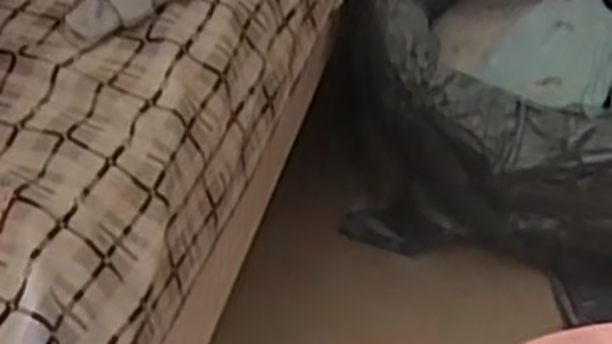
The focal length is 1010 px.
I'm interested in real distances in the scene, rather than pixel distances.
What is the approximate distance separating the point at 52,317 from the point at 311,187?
2.571 ft

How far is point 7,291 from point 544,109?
788mm

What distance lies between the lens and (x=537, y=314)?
4.418ft

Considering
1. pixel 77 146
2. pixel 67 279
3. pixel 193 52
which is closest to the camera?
pixel 67 279

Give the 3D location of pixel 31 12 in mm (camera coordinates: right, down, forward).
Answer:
(-239, -139, 880)

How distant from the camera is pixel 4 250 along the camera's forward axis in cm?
67.7

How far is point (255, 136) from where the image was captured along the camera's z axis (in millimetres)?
915

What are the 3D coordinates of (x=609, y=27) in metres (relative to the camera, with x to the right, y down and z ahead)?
(0.439, -0.208, 1.431)

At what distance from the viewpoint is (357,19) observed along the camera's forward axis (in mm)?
1226

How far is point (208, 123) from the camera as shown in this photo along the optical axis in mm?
827

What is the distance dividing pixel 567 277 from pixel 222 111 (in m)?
0.69

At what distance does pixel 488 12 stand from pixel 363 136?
31.6 cm

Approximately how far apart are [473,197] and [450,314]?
166 millimetres

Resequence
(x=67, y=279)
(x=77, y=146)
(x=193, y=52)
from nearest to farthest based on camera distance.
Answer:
(x=67, y=279)
(x=77, y=146)
(x=193, y=52)

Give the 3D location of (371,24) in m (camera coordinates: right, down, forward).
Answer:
(0.082, -0.184, 1.247)

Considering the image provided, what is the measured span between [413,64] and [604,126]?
25.0cm

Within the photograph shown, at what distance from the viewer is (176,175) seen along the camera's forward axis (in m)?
0.77

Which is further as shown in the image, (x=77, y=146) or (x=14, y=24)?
(x=14, y=24)

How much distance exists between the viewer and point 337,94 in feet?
4.20

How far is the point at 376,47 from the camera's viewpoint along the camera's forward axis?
125.4cm

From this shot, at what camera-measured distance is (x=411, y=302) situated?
53.92 inches

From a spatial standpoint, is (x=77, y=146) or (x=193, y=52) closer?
(x=77, y=146)
